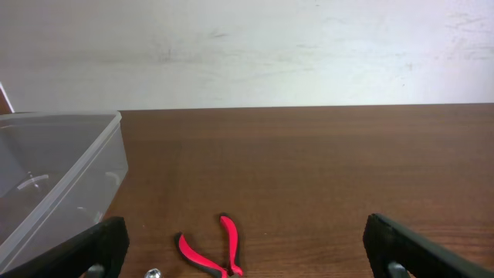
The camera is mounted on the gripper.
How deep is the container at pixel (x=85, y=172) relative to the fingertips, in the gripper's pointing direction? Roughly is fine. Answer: approx. 156 mm
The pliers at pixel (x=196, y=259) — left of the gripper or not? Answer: yes
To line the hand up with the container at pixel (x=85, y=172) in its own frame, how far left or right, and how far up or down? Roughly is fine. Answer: left: 176 mm; down: 79 mm
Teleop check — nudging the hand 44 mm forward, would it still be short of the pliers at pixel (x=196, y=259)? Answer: yes
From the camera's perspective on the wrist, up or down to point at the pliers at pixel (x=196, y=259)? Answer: down
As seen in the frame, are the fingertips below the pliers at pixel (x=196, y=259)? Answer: no
